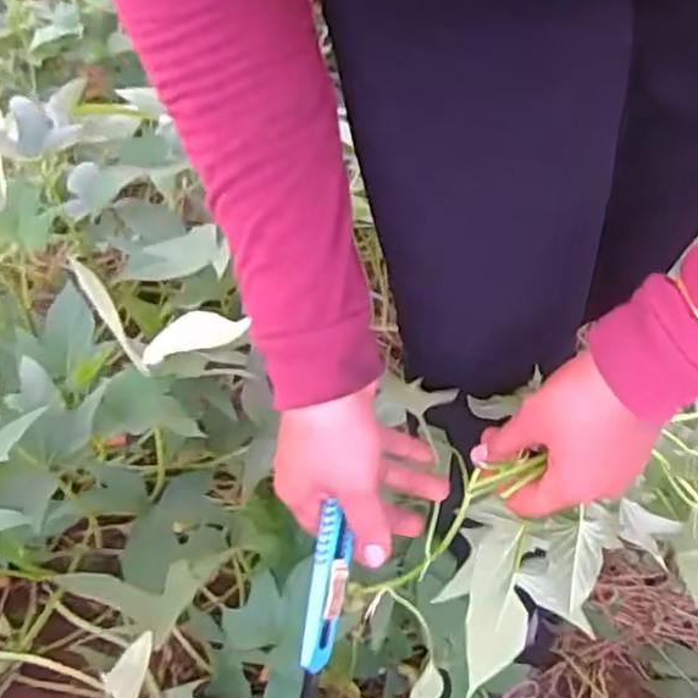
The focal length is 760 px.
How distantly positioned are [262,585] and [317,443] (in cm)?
22.8

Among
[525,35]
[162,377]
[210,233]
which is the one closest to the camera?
[525,35]

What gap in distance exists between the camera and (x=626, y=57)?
460 millimetres

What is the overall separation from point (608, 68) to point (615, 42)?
16 millimetres

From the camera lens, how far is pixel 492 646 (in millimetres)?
519

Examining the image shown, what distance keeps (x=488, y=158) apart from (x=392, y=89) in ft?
0.244

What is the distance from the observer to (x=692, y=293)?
36.3cm

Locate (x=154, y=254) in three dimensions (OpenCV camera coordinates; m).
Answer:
(-0.169, -0.084, 0.731)

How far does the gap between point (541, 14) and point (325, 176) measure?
0.184 metres

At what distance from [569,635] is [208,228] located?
1.888ft

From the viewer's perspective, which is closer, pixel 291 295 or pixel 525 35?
pixel 291 295

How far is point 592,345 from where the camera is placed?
15.80 inches

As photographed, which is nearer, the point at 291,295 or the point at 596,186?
the point at 291,295

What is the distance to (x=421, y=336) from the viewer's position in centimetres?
51.3

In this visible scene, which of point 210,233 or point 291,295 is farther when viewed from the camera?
point 210,233

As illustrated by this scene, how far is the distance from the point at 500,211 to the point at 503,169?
0.091 feet

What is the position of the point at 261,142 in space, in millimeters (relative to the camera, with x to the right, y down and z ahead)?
(-40, -103, 399)

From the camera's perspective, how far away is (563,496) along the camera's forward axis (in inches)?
16.44

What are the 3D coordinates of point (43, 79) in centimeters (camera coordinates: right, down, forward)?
(-38.3, -34.6, 108.7)

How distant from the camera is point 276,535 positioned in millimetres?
640

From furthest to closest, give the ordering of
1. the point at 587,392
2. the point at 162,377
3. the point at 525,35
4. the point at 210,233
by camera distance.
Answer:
the point at 210,233 > the point at 162,377 > the point at 525,35 > the point at 587,392

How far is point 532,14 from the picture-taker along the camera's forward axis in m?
0.471

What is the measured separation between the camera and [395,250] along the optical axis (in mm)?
507
